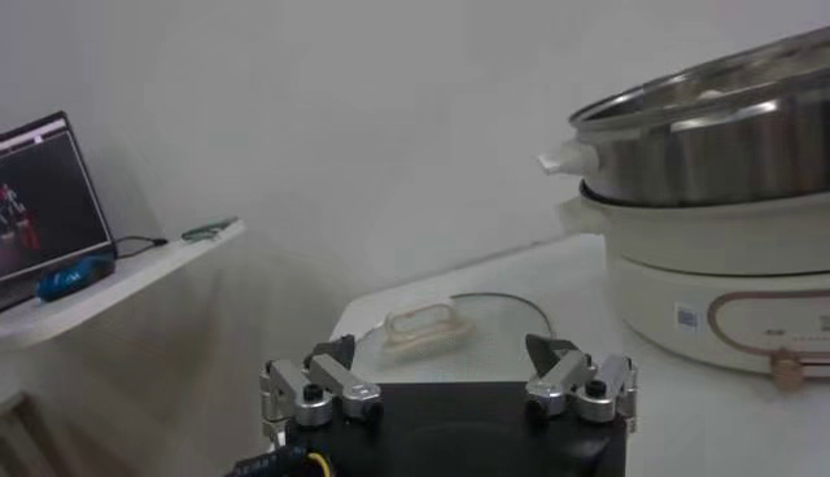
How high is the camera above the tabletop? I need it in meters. It's 0.265 metres up.
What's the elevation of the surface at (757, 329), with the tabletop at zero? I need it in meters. It's 0.053 metres up.
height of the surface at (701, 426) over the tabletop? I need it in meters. Its height is 0.000 metres.
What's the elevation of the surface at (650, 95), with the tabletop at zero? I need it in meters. Its height is 0.209 metres.
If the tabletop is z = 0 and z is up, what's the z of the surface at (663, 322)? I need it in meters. Its height is 0.041 metres.
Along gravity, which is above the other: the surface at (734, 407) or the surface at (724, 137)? The surface at (724, 137) is higher.
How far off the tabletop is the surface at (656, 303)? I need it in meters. Its height is 0.059 metres.
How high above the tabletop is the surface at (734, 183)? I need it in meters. It's 0.164 metres up.
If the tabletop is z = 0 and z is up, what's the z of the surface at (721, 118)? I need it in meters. It's 0.207 metres up.
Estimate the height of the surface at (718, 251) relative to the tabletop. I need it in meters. Its height is 0.113 metres.
